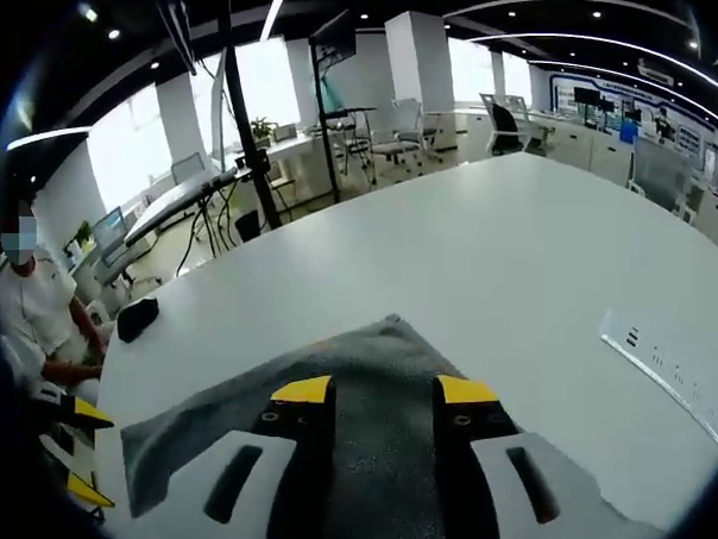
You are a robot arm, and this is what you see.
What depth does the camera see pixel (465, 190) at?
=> Around 42.7 centimeters.
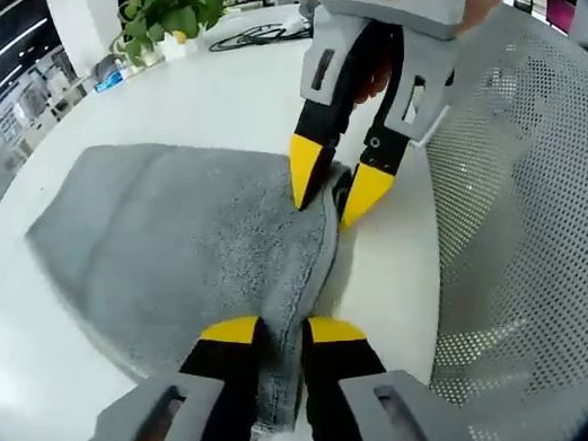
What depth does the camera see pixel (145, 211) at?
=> Around 16.4 centimeters.
